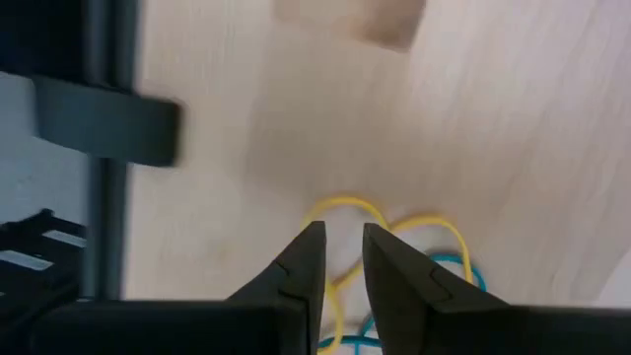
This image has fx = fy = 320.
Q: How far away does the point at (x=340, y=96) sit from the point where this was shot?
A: 10.5 centimeters
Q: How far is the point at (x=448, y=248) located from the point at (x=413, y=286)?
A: 5.8 centimeters
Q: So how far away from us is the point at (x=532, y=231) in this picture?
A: 11.1 centimeters
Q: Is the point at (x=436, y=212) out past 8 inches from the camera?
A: No
